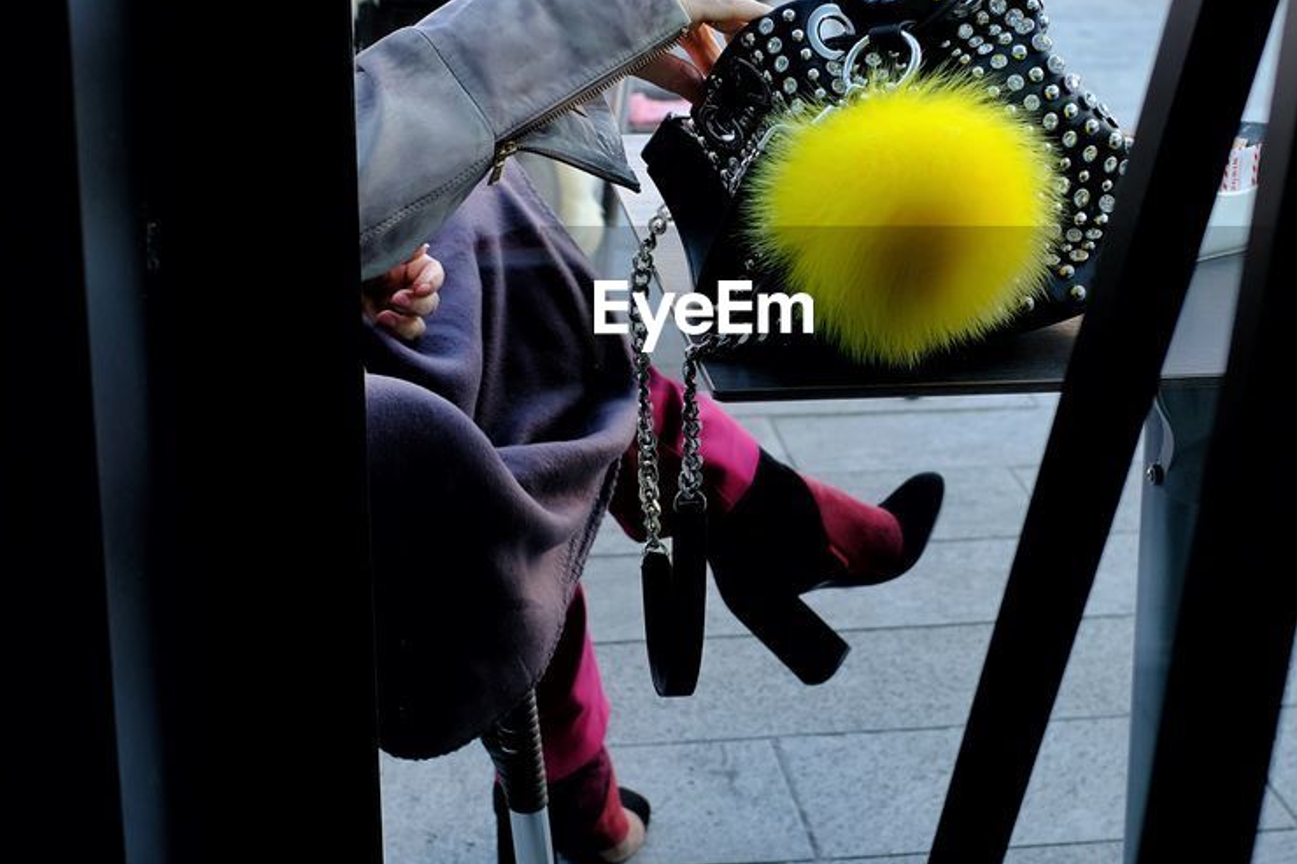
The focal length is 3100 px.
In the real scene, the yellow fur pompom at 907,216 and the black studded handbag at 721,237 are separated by 0.1 m, point to point.
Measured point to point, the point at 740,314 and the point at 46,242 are 0.4 m apart.
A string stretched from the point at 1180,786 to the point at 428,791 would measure 1.1 m.
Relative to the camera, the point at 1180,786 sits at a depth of 1.3 m.
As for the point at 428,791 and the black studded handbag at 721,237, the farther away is the point at 428,791.
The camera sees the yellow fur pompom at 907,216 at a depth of 1.7 m.
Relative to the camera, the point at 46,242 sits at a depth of 1.4 m.
